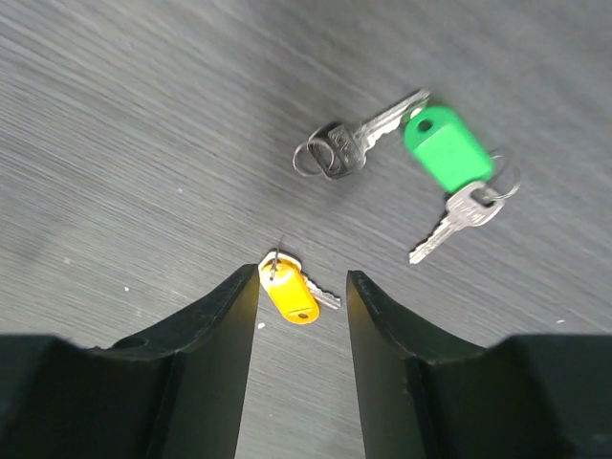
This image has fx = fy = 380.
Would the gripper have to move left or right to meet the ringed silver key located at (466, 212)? The ringed silver key located at (466, 212) lies to the gripper's right.
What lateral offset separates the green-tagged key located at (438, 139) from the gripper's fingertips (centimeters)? The side-to-side move that centers the gripper on the green-tagged key located at (438, 139) is 5.6 cm right.
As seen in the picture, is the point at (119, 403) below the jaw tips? Yep.
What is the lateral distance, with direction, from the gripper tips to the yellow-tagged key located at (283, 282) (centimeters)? I need to move sideways to line up with the yellow-tagged key located at (283, 282), and the move is 1.0 cm left.
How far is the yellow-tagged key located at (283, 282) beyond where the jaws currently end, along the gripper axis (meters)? The forward offset of the yellow-tagged key located at (283, 282) from the gripper's fingertips along the approach axis is 0.024 m.
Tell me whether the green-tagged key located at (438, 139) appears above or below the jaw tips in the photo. In the photo, the green-tagged key located at (438, 139) is above the jaw tips.
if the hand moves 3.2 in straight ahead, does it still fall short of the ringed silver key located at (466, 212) Nope
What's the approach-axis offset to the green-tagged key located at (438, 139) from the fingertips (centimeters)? Moving straight along its axis, the tool tip reaches the level of the green-tagged key located at (438, 139) after 4.3 cm.
